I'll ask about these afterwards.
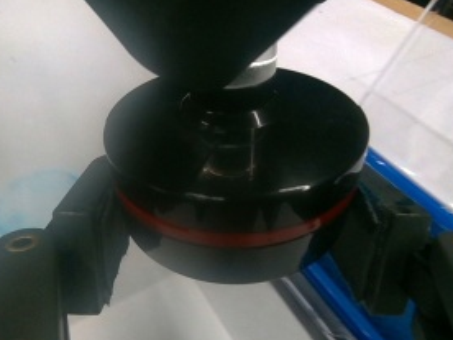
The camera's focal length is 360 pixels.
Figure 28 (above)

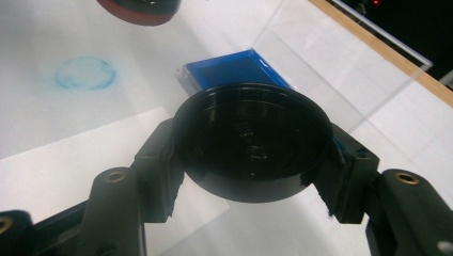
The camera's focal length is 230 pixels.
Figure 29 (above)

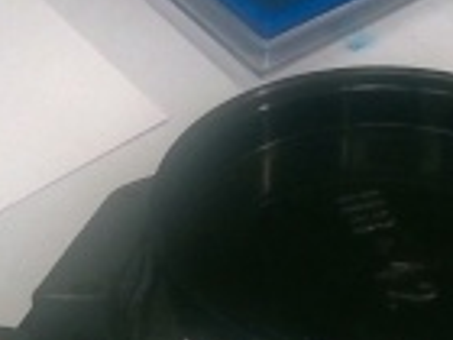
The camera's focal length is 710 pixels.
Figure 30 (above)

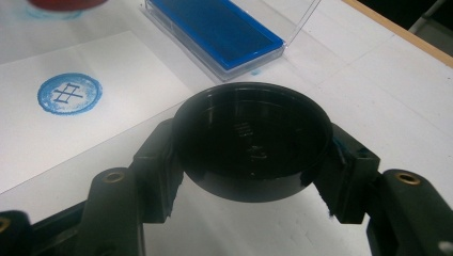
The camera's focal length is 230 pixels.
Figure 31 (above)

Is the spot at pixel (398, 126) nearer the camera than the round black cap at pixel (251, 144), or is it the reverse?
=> the round black cap at pixel (251, 144)
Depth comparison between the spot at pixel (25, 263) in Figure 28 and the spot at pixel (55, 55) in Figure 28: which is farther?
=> the spot at pixel (55, 55) in Figure 28
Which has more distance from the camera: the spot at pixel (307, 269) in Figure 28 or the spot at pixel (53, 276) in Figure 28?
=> the spot at pixel (307, 269) in Figure 28
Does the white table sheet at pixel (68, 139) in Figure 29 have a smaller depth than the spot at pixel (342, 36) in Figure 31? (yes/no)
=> yes
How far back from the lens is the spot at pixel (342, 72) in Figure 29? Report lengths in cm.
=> 29.9 cm
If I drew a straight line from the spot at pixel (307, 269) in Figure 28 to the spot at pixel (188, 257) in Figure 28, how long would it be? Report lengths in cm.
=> 8.4 cm
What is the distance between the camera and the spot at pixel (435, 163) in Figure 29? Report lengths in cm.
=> 23.3 cm
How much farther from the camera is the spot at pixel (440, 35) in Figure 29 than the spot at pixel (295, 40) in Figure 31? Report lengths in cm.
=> 94.4 cm
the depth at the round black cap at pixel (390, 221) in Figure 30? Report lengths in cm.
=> 10.9 cm
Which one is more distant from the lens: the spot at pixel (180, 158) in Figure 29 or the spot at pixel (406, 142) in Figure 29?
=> the spot at pixel (406, 142) in Figure 29
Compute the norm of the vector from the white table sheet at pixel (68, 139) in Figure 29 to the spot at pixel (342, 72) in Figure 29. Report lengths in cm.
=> 30.6 cm
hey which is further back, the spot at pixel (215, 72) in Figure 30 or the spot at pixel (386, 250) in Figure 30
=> the spot at pixel (215, 72) in Figure 30
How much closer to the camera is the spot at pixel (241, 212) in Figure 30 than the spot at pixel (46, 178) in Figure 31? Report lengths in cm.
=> 2.4 cm
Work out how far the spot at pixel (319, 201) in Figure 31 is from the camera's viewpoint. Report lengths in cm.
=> 16.1 cm
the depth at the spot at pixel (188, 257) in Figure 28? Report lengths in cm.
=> 7.5 cm
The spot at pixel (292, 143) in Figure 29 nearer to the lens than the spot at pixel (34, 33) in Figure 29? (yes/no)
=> yes
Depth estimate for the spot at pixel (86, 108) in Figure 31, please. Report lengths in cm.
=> 16.9 cm
